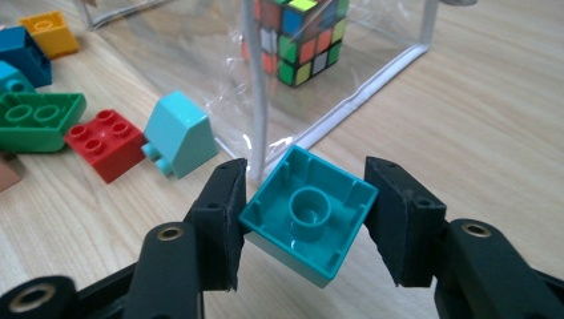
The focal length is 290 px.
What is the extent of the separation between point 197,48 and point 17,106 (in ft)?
0.438

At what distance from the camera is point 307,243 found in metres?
0.086

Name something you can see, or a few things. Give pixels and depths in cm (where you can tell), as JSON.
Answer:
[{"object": "orange block", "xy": [51, 32], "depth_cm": 22.6}, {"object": "green block", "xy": [36, 120], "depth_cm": 16.5}, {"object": "clear plastic bag", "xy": [371, 73]}, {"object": "light-blue sloped block", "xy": [180, 133], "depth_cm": 15.3}, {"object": "teal block", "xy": [307, 213], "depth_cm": 9.2}, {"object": "dark-blue block", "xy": [23, 56], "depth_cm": 20.0}]

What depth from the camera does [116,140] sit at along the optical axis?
0.530 ft

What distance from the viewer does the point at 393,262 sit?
0.078 metres

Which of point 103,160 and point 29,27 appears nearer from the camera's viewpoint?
point 103,160

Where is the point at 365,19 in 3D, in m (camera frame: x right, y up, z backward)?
(0.083, 0.140, -0.287)

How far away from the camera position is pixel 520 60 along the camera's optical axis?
245 millimetres

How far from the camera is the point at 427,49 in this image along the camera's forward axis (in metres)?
0.248

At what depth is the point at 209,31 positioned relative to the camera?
10.65 inches

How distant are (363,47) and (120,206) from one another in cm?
22.6

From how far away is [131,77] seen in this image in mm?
227

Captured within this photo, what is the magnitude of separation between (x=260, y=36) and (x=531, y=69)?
10.01 inches

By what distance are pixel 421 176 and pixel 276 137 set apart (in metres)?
0.091

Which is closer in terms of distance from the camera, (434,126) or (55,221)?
(55,221)

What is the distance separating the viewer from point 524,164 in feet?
0.581

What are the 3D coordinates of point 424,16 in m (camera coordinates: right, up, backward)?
(0.116, 0.116, -0.233)

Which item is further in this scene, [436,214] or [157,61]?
[157,61]
